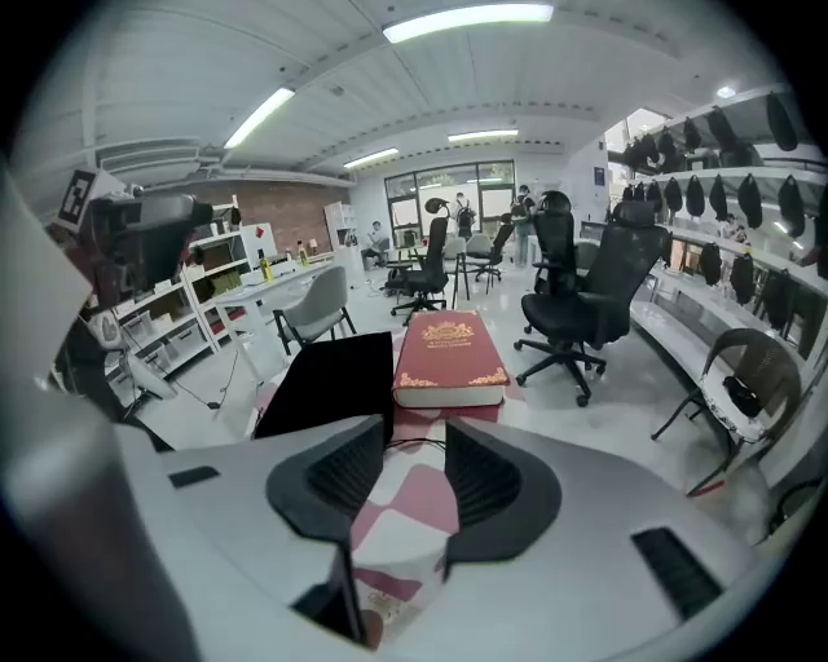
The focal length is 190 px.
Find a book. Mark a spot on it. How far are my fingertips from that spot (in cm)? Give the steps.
Where the fingertips would meet: at (400, 413), depth: about 10.7 cm
Book: at (449, 363), depth: about 30.9 cm
Ahead = object depth - fingertip depth = 30.9 - 10.7 = 20.2 cm
Right of the fingertips: about 6.7 cm
Down from the fingertips: about 1.5 cm
Total distance = sqrt(ahead^2 + right^2 + down^2) = sqrt(20.2^2 + 6.7^2 + 1.5^2) = 21.3 cm
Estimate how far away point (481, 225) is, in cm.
412.3
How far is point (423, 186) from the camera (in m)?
4.09
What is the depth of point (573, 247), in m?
1.00
